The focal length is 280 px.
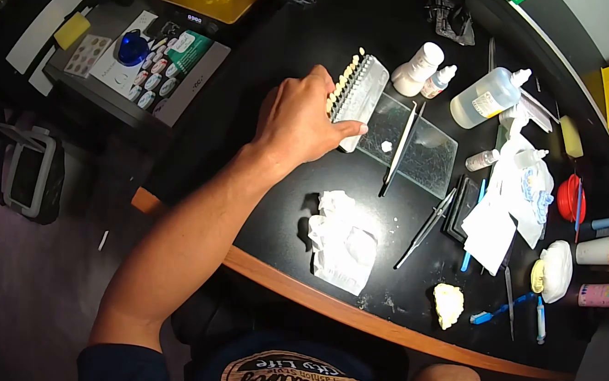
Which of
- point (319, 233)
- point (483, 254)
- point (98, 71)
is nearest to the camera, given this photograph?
point (319, 233)

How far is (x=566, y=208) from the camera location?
39.3cm

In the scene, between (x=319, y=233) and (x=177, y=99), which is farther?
(x=177, y=99)

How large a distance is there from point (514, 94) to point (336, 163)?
0.278m

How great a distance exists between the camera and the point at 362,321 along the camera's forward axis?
31.4 centimetres

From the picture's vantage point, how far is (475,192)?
1.195ft

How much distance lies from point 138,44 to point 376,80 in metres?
0.496

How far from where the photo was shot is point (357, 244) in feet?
1.076

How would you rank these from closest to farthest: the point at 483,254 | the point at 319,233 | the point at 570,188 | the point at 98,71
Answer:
the point at 319,233
the point at 483,254
the point at 570,188
the point at 98,71

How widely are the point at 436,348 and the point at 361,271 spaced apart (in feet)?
0.574

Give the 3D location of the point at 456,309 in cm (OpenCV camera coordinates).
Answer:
(20.7, 16.5, 32.1)

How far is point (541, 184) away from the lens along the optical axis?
413mm

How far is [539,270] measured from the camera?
36.9cm

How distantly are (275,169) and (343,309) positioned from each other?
0.184 metres

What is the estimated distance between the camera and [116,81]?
0.474m

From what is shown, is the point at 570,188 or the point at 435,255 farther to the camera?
the point at 570,188

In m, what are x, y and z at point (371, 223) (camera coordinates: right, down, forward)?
(0.081, 0.040, 0.332)

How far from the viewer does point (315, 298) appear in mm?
311

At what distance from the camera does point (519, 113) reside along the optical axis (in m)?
0.394

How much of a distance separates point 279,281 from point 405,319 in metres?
0.178

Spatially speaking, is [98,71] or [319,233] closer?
[319,233]

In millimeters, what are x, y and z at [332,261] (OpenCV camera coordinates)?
(32, 82, 319)

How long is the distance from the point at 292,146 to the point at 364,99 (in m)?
0.145
